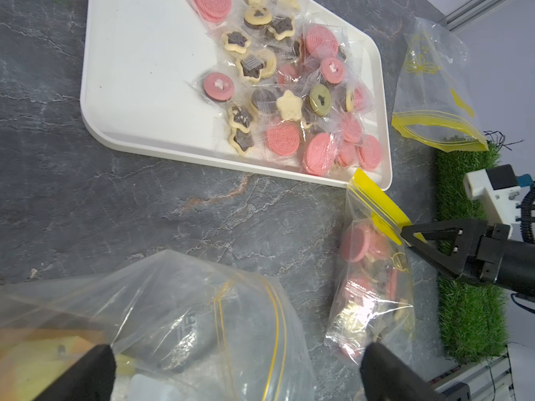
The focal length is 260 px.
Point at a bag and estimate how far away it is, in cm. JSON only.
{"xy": [433, 112], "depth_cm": 42.0}
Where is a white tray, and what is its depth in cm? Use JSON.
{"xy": [149, 45], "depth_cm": 24.2}
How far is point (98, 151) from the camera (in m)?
0.215
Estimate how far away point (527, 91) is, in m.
0.552
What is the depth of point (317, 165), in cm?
30.3
